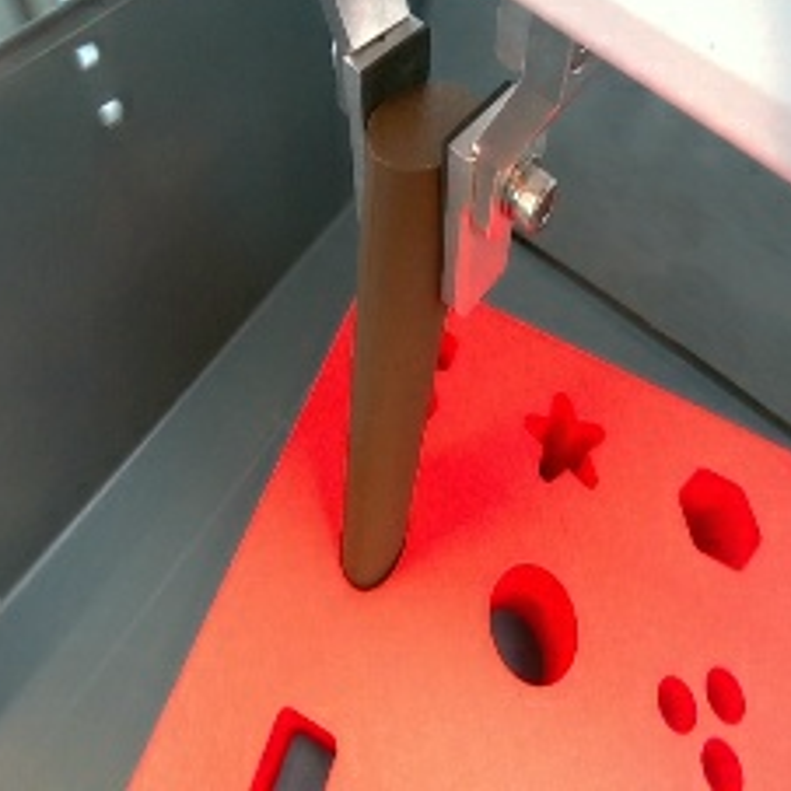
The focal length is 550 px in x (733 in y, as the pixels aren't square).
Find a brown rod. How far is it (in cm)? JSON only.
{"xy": [400, 274], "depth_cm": 12.4}
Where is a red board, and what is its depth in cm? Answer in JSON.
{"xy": [666, 568], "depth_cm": 22.7}
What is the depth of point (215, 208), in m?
0.289
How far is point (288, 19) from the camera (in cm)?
29.4
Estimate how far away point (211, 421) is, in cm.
29.7
